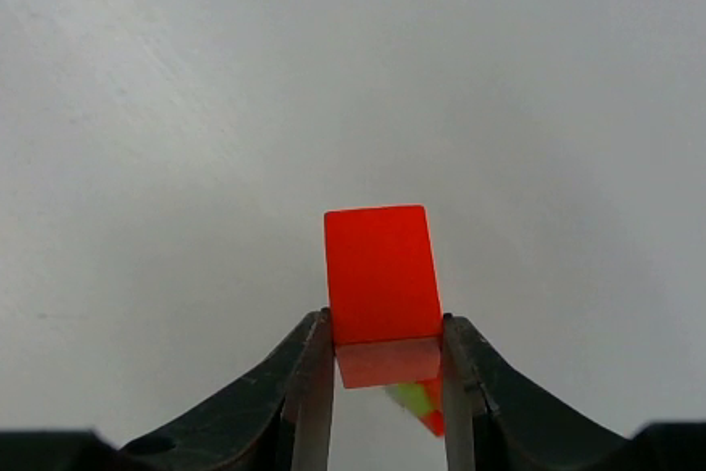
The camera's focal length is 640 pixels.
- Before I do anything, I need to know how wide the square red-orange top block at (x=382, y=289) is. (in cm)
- ~2.5 cm
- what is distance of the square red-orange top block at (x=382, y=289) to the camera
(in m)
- ~0.147 m
